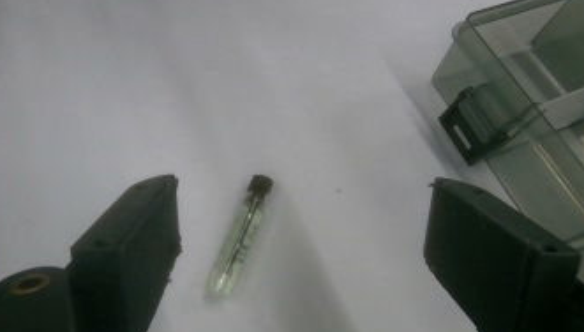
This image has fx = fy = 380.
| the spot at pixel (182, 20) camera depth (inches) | 8.0 |
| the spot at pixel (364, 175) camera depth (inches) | 6.8 |
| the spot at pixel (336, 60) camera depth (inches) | 7.9 |
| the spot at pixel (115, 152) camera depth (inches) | 6.6 |
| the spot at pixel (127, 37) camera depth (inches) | 7.7 |
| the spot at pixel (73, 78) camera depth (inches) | 7.2 |
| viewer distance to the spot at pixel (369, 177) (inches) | 6.8 |
